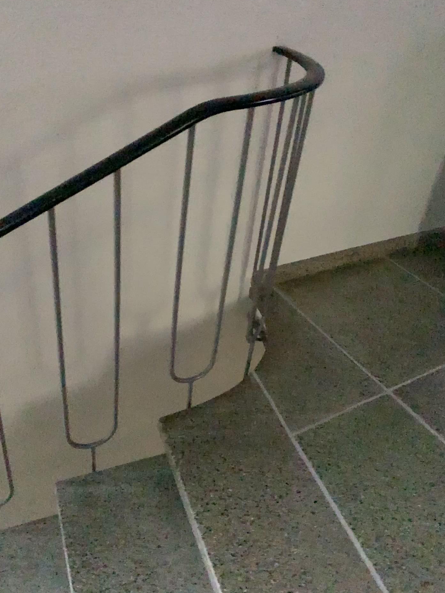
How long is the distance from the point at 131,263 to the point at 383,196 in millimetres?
1211

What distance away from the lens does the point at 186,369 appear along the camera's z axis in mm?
2201

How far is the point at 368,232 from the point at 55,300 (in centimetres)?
145

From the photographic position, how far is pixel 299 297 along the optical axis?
6.93 feet

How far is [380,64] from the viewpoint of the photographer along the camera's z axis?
1.85 metres

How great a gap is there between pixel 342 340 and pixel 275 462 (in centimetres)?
64

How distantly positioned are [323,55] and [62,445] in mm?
1774

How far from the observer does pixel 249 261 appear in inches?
79.5

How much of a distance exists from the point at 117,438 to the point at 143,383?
0.25m

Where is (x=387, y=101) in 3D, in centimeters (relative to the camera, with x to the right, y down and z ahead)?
(64, -76, 197)

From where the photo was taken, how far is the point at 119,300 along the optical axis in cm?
166

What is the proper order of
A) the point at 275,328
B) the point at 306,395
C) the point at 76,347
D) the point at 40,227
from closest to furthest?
the point at 40,227, the point at 306,395, the point at 76,347, the point at 275,328

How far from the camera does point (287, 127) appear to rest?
67.6 inches

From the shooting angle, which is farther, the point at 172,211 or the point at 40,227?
the point at 172,211

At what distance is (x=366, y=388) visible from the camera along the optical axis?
67.5 inches

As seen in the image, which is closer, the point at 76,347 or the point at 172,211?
the point at 172,211

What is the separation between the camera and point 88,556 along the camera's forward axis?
4.43ft

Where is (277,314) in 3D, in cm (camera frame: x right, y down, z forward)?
(22, 7, 202)

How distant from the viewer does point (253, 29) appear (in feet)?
4.96

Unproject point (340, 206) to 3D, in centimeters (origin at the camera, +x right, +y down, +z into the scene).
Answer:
(50, -38, 216)

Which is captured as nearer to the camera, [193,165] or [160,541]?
[160,541]

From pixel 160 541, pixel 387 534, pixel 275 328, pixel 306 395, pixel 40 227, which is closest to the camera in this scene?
pixel 387 534

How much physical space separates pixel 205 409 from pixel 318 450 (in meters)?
0.35
